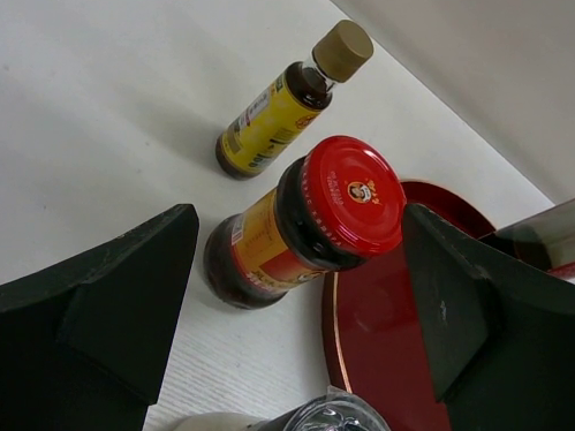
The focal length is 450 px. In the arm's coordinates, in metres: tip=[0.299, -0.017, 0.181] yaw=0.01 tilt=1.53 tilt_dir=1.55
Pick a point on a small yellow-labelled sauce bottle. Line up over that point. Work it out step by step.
Small yellow-labelled sauce bottle: at (299, 95)
Where the gripper would land: (129, 331)
Offset right in the picture: about 0.040 m
Offset up in the picture: about 0.129 m
Picture right, in the arm's axes = (cos(yaw), sin(yaw)) = (cos(0.01), sin(0.01)) = (1.000, 0.010)
Picture up, in the arm's axes = (-sin(yaw), cos(yaw)) = (-0.010, 1.000)
Move = offset right * picture right + offset up * picture up = 0.040 * (1.000, 0.010) + 0.129 * (-0.010, 1.000) = (0.039, 0.129) m
New position = tip + move = (0.299, -0.017) + (0.039, 0.129) = (0.338, 0.112) m
Distance to move = sqrt(0.039^2 + 0.129^2) = 0.135 m
Already lined up (within 0.02 m)? 0.135 >= 0.02, so no
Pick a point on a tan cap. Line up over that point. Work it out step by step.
Tan cap: at (345, 48)
Where the gripper would land: (129, 331)
Offset right in the picture: about 0.040 m
Offset up in the picture: about 0.130 m
Picture right, in the arm's axes = (cos(yaw), sin(yaw)) = (cos(0.01), sin(0.01)) = (1.000, 0.010)
Picture up, in the arm's axes = (-sin(yaw), cos(yaw)) = (-0.010, 1.000)
Move = offset right * picture right + offset up * picture up = 0.040 * (1.000, 0.010) + 0.130 * (-0.010, 1.000) = (0.039, 0.130) m
New position = tip + move = (0.299, -0.017) + (0.039, 0.130) = (0.338, 0.113) m
Distance to move = sqrt(0.039^2 + 0.130^2) = 0.136 m
Already lined up (within 0.02 m)? 0.136 >= 0.02, so no
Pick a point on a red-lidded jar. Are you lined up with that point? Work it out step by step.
Red-lidded jar: at (332, 216)
Where the gripper would land: (129, 331)
Offset right in the picture: about 0.044 m
Offset up in the picture: about 0.032 m
Picture right, in the arm's axes = (cos(yaw), sin(yaw)) = (cos(0.01), sin(0.01)) = (1.000, 0.010)
Picture up, in the arm's axes = (-sin(yaw), cos(yaw)) = (-0.010, 1.000)
Move = offset right * picture right + offset up * picture up = 0.044 * (1.000, 0.010) + 0.032 * (-0.010, 1.000) = (0.044, 0.032) m
New position = tip + move = (0.299, -0.017) + (0.044, 0.032) = (0.343, 0.015) m
Distance to move = sqrt(0.044^2 + 0.032^2) = 0.054 m
Lined up (within 0.02 m)? 0.054 >= 0.02, so no
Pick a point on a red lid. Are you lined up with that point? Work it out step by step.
Red lid: at (352, 189)
Where the gripper would land: (129, 331)
Offset right in the picture: about 0.055 m
Offset up in the picture: about 0.049 m
Picture right, in the arm's axes = (cos(yaw), sin(yaw)) = (cos(0.01), sin(0.01)) = (1.000, 0.010)
Picture up, in the arm's axes = (-sin(yaw), cos(yaw)) = (-0.010, 1.000)
Move = offset right * picture right + offset up * picture up = 0.055 * (1.000, 0.010) + 0.049 * (-0.010, 1.000) = (0.055, 0.050) m
New position = tip + move = (0.299, -0.017) + (0.055, 0.050) = (0.354, 0.033) m
Distance to move = sqrt(0.055^2 + 0.050^2) = 0.074 m
Lined up (within 0.02 m)? 0.074 >= 0.02, so no
